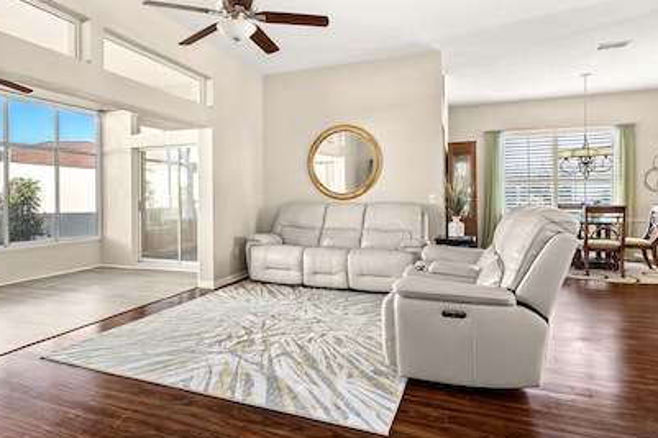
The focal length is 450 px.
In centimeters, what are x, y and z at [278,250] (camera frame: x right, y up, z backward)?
(-67, -38, -556)

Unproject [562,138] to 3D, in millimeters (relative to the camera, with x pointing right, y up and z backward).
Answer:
(4239, 1515, -8910)

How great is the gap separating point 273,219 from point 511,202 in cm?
506

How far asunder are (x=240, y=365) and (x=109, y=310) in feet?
6.68

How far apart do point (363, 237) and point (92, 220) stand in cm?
455

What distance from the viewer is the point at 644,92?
849 centimetres

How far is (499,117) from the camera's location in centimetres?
914

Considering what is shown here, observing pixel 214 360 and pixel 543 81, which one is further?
pixel 543 81

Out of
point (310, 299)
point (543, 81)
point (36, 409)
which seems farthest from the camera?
point (543, 81)

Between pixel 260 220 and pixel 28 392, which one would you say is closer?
pixel 28 392

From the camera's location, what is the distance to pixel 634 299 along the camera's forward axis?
533 centimetres

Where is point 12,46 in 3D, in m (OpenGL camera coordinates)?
(-2.17, 1.18, -2.74)

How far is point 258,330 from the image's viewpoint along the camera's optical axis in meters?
3.69

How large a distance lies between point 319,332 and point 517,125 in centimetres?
701

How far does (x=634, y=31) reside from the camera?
214 inches

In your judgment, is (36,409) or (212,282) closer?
(36,409)

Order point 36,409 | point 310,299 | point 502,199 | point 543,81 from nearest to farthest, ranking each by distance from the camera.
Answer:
point 36,409 → point 310,299 → point 543,81 → point 502,199

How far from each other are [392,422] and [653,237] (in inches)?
243

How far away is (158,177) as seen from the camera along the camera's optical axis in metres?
6.98

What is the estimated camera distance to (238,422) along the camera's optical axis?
2.25 m

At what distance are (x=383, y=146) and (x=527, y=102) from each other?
4.39 meters

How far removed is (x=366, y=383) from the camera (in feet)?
9.09

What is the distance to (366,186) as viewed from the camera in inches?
242
